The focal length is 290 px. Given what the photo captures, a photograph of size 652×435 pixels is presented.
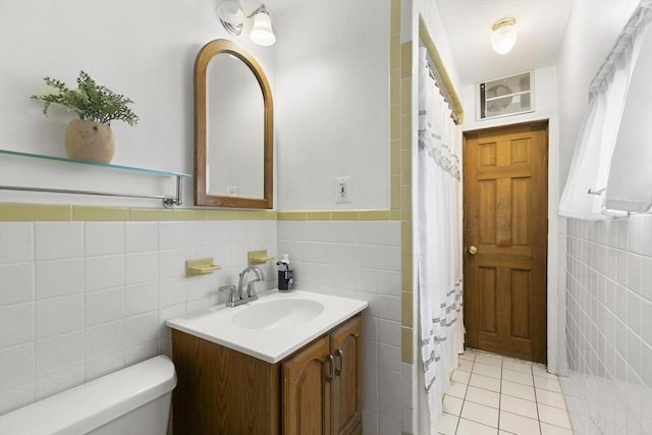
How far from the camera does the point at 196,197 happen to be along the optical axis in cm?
131

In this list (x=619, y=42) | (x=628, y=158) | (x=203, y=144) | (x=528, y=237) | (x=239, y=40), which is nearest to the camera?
(x=628, y=158)

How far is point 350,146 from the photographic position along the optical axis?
1551mm

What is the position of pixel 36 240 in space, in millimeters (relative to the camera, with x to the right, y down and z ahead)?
(-889, 72, 879)

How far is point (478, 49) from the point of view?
2189 mm

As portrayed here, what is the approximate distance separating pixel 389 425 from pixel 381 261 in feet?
2.61

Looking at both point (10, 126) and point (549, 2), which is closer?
point (10, 126)

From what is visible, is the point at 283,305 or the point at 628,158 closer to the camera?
the point at 628,158

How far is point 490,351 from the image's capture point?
8.87 feet

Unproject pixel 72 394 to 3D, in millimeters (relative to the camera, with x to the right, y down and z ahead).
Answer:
(-793, 555, 898)

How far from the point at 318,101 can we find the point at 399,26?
543mm

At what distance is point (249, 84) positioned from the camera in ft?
5.28

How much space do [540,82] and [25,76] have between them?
3.30m

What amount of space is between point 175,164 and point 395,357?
1366 millimetres

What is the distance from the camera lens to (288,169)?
5.78 ft

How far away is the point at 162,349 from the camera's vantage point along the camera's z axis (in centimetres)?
120

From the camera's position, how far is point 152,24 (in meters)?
1.19

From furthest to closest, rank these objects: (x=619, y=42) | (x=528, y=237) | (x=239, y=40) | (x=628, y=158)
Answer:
1. (x=528, y=237)
2. (x=239, y=40)
3. (x=619, y=42)
4. (x=628, y=158)

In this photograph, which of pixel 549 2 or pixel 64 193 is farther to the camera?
pixel 549 2

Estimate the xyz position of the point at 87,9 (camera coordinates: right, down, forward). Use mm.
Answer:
(-836, -728, 1004)

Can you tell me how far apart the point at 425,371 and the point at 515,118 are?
2.33 metres

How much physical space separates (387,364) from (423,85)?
1.42 m

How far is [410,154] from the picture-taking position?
4.52ft
